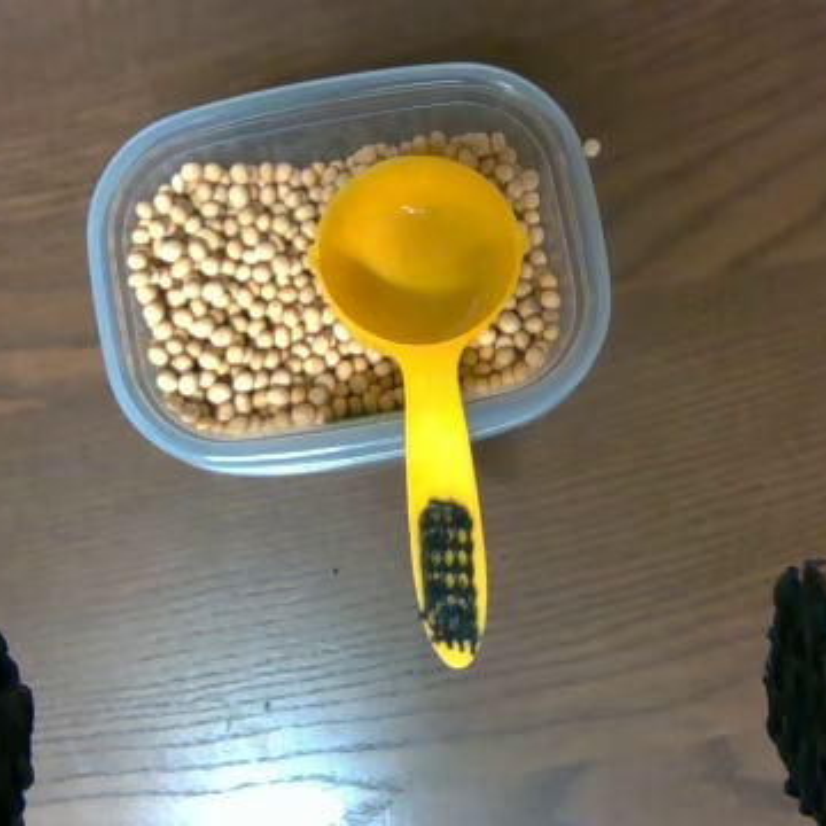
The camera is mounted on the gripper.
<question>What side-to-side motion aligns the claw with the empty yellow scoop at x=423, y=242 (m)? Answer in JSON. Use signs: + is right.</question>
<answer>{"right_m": 0.017}</answer>
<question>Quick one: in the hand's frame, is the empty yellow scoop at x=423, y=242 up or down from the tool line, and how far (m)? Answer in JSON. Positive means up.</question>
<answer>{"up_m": 0.019}</answer>
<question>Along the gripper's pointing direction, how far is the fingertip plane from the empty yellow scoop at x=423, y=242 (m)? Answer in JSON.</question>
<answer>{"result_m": 0.178}</answer>
